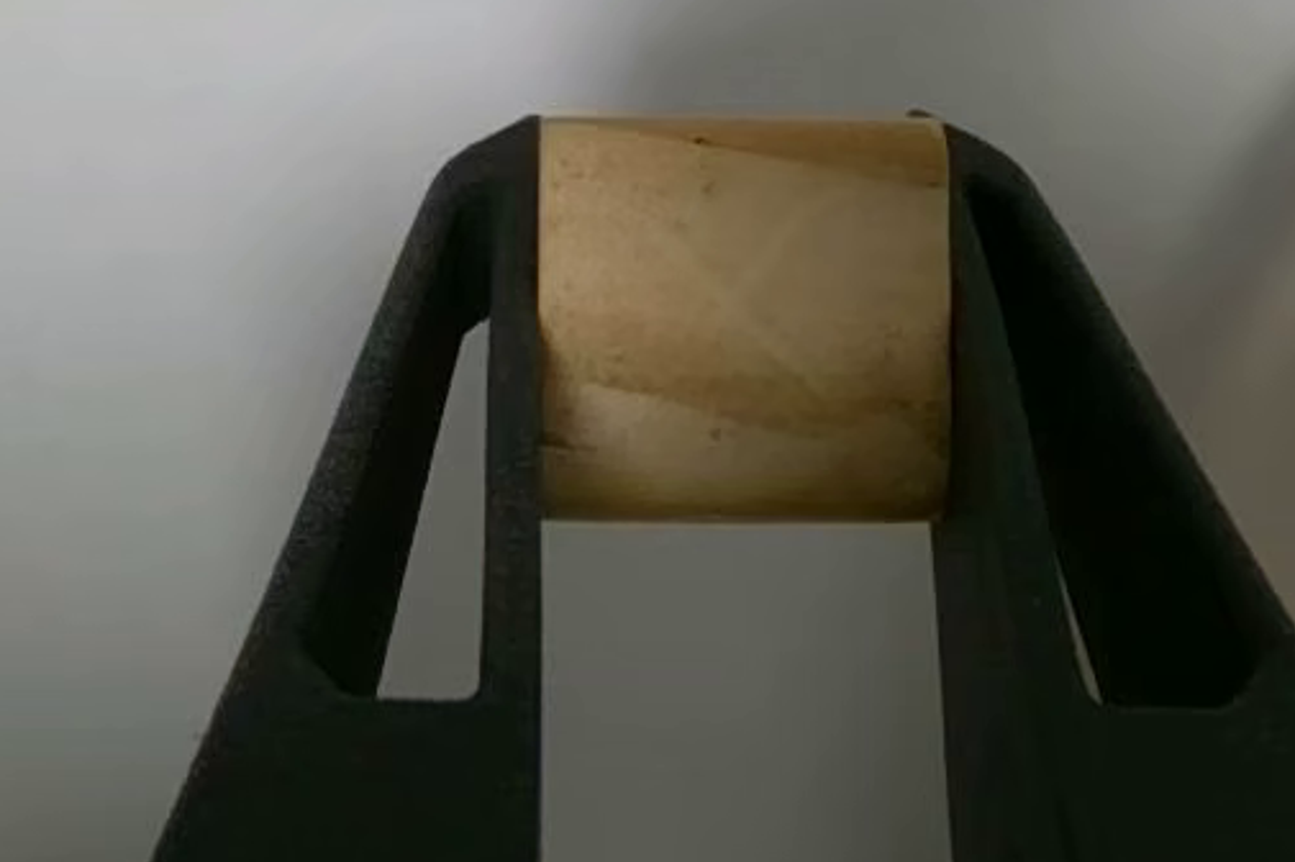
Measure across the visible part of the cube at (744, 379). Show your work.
True size ≈ 2.8 cm
Opposite edges: (744, 124), (744, 522)
Size in the image = 522 - 124 = 398 px
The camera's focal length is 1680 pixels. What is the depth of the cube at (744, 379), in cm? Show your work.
Depth = focal length * true size / size in the image = 1680 * 2.8 / 398 = 11.8 cm
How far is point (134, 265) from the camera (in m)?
0.190
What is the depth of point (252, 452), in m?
0.188
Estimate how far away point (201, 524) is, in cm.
18.6
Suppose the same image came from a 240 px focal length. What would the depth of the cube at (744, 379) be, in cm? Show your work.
Depth = focal length * true size / size in the image = 240 * 2.8 / 398 = 1.7 cm
